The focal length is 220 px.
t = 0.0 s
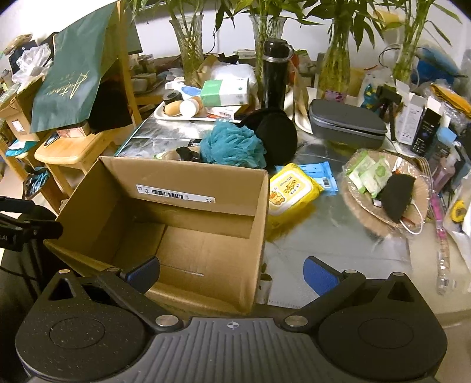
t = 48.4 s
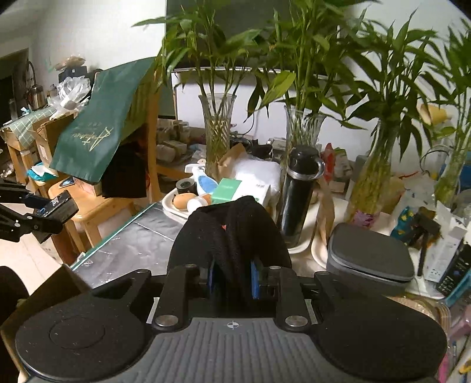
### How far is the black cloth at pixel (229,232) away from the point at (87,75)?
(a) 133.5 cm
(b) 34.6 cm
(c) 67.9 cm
a

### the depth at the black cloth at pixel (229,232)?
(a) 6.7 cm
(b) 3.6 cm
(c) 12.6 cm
c

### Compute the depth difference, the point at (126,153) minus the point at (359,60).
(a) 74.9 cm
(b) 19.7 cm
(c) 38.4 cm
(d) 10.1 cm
c

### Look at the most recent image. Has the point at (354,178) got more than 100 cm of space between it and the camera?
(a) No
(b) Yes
a

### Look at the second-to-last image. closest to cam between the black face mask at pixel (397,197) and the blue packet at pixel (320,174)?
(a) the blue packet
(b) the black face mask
b

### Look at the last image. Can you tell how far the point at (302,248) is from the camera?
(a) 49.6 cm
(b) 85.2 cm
a

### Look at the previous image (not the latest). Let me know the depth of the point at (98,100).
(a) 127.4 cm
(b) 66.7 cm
b

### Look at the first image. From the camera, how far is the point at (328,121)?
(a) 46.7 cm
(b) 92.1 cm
a

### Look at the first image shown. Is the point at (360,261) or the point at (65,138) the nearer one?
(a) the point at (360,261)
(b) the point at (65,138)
a

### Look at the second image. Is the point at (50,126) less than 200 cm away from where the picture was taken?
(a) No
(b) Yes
b

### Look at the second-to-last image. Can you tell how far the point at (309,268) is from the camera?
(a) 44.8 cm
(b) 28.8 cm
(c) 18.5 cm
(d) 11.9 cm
d

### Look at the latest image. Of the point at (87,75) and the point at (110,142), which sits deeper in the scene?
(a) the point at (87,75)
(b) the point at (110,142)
a

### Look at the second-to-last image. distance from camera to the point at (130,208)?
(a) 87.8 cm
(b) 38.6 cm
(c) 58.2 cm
b

